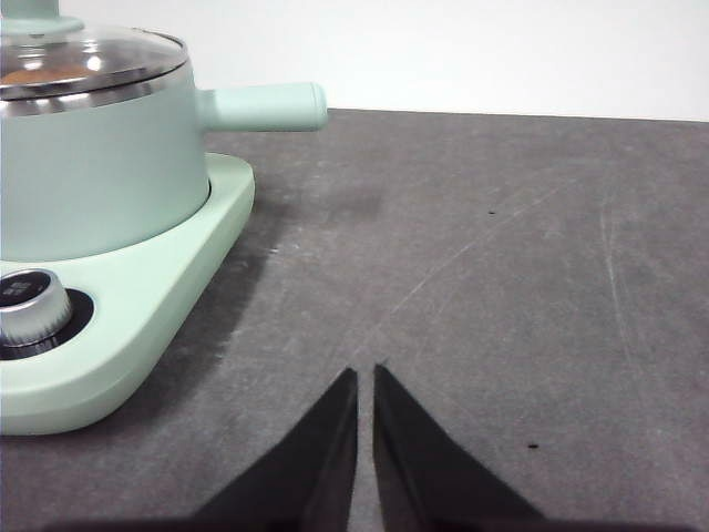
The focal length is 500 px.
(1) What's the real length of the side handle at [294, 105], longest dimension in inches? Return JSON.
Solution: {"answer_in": 3.2}
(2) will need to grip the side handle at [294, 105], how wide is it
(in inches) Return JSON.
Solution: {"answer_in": 1.1}
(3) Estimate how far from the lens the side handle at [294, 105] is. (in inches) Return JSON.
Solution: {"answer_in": 12.9}
